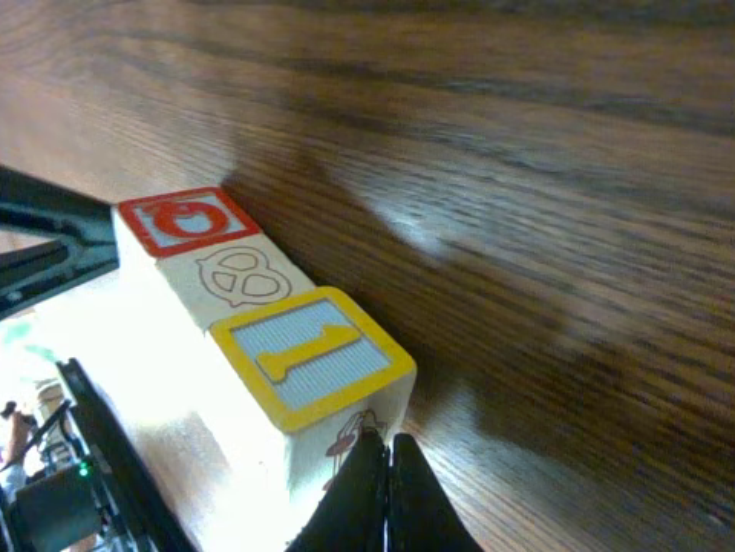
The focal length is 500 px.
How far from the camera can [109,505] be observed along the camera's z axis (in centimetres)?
42.8

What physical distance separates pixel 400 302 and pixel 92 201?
96 mm

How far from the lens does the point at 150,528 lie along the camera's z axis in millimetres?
395

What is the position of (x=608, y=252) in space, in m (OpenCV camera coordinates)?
(0.032, -0.003, 0.064)

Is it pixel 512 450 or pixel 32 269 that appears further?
pixel 32 269

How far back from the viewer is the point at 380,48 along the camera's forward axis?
0.278 feet

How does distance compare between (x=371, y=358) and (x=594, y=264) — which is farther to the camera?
(x=371, y=358)

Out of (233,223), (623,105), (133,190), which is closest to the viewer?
(623,105)

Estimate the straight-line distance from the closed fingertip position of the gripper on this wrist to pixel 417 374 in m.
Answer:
0.018

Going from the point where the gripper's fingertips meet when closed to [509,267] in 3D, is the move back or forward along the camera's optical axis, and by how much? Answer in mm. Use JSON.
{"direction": "back", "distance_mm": 18}

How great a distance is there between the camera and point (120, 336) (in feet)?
1.107

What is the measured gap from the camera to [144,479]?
1.383 feet

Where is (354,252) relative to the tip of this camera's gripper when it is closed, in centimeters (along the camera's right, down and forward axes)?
(-0.6, -4.0, 1.2)

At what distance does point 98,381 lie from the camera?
481 mm

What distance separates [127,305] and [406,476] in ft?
0.862

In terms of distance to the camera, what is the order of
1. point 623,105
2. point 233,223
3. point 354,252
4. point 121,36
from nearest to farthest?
point 623,105
point 354,252
point 233,223
point 121,36

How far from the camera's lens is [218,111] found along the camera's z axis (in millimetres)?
137

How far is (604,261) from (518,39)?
32mm

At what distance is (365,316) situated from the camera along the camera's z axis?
10.4 cm

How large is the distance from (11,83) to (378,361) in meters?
0.434

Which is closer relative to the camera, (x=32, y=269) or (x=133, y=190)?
(x=32, y=269)

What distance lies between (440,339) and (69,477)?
459mm

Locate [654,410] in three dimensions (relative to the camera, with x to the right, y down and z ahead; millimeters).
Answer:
(38, 18, 65)

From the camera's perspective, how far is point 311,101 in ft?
0.341

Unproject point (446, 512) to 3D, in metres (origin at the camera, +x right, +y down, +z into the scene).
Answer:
(0.010, 0.030, 0.063)

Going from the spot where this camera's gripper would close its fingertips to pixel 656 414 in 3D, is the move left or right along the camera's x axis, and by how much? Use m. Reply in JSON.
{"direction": "right", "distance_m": 0.036}

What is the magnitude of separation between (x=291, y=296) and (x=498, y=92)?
0.062 m
